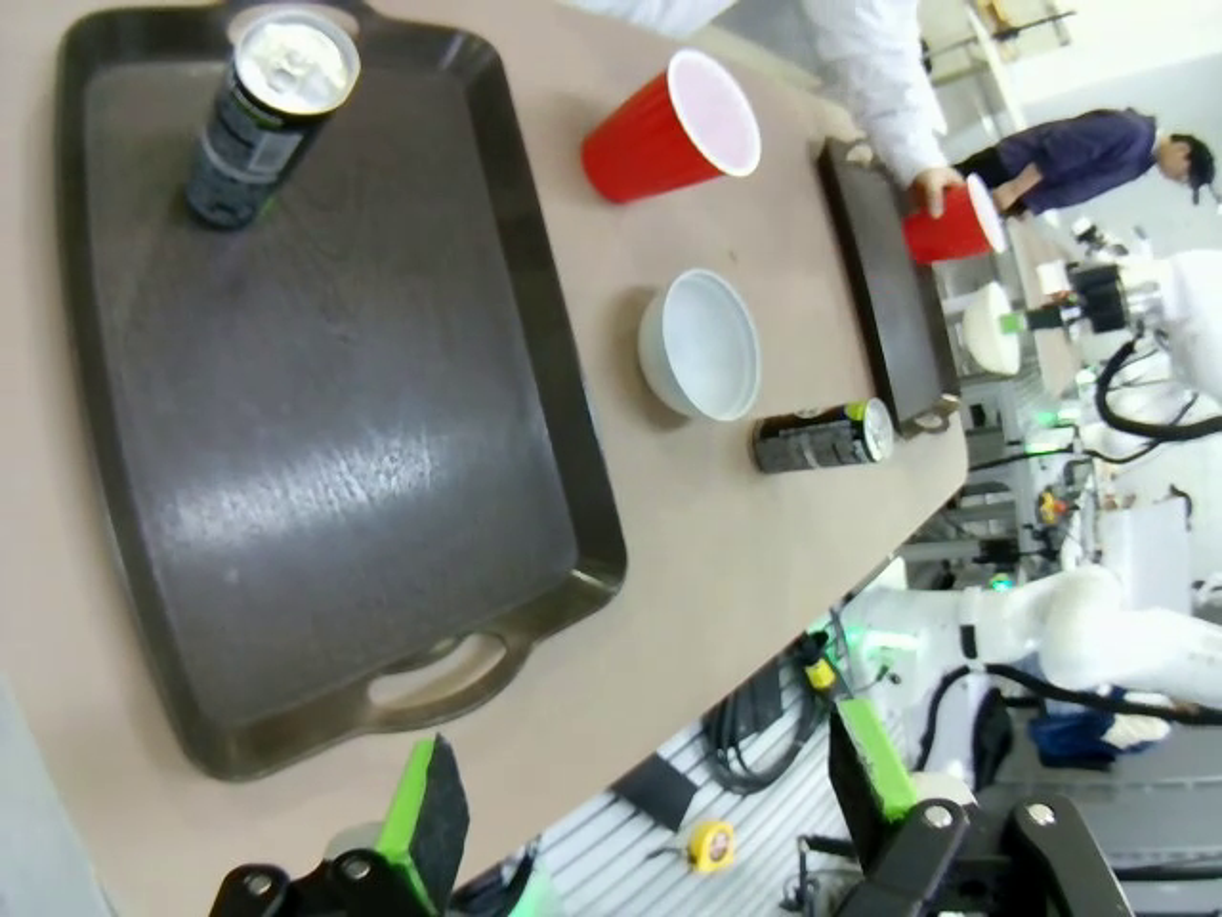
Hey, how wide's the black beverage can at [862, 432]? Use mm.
44 millimetres
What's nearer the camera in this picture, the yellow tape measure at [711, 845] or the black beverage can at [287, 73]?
The black beverage can
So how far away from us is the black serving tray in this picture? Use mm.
339 millimetres
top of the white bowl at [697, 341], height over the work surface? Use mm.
47 millimetres
